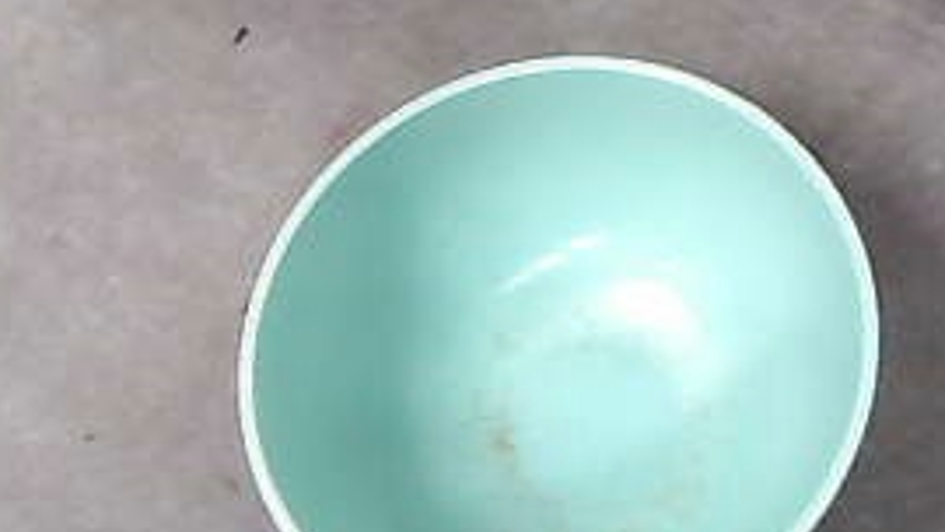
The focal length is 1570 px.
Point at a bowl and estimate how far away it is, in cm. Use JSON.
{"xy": [558, 365], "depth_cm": 34.8}
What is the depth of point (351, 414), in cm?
33.3
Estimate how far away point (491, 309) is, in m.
0.352
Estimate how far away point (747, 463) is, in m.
0.320
